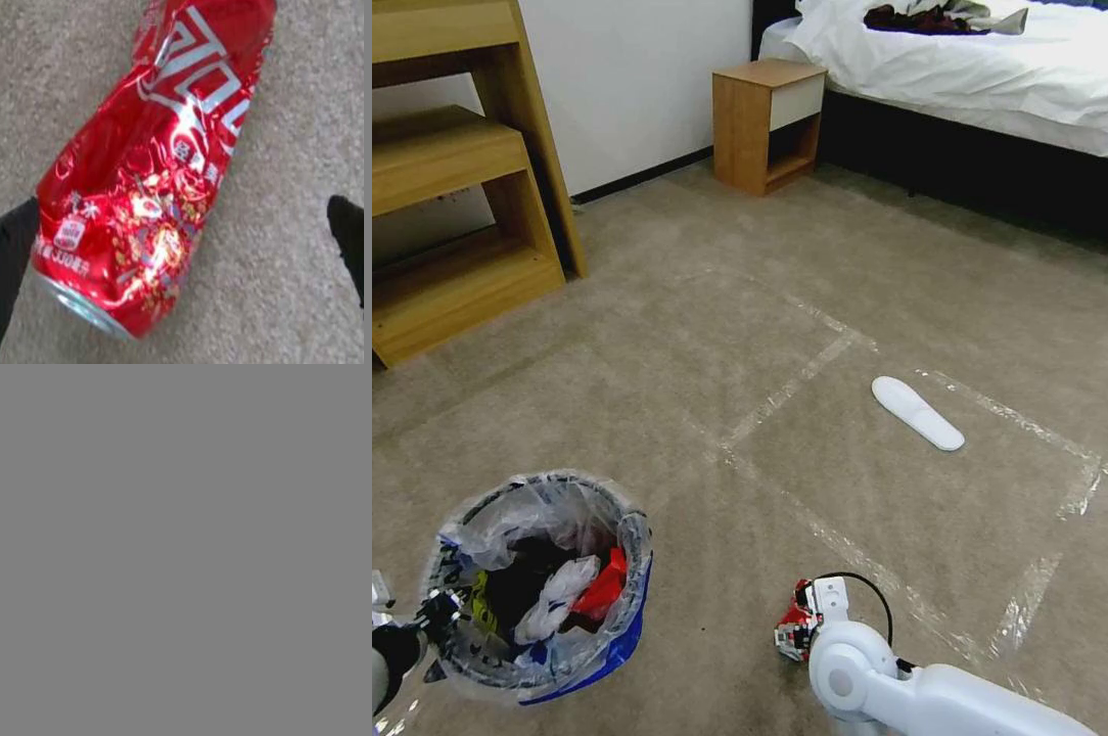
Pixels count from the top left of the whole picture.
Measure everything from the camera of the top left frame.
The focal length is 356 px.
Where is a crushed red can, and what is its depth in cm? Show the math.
Pixel: (157, 161)
Opposite edges: (98, 108), (230, 160)
Size in the image = sqrt((230 - 98)**2 + (160 - 108)**2) = 142 px
True size ~ 6.7 cm
Depth = focal length * true size / size in the image = 356 * 6.7 / 142 = 16.8 cm
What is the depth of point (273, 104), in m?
0.200
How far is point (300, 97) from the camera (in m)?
0.201
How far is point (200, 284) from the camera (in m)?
0.196
